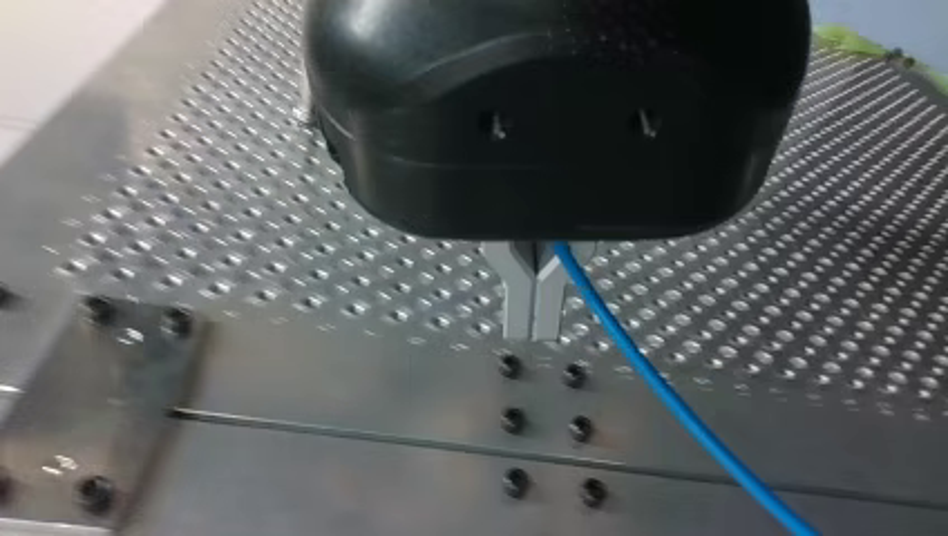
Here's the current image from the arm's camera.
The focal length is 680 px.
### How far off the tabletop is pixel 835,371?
Relative to the tabletop, the height of pixel 835,371 is 0.0cm.

